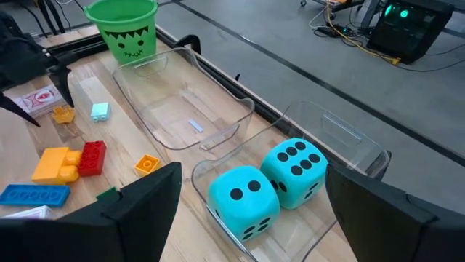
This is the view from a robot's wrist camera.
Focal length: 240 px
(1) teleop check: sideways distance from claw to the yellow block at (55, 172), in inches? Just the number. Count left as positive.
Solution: +11.9
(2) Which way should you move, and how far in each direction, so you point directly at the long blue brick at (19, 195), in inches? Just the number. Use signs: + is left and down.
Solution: [+13.8, +6.7]
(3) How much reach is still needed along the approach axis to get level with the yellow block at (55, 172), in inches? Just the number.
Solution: 9.4
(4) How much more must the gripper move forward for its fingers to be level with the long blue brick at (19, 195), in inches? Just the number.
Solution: 8.5
